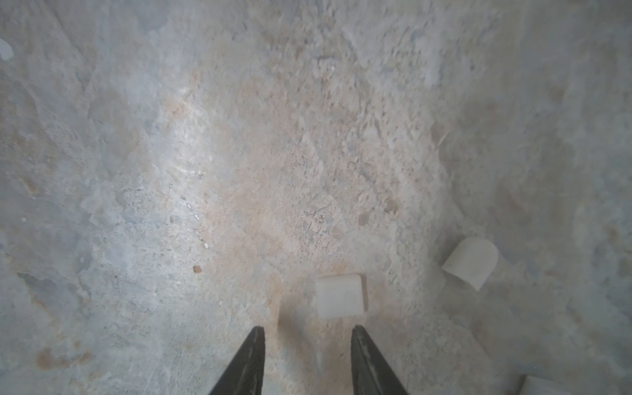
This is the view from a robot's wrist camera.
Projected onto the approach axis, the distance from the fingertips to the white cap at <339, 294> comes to 14 mm.
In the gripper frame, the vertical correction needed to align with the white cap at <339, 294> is 7 mm up.
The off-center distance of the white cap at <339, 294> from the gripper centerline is 15 mm right.
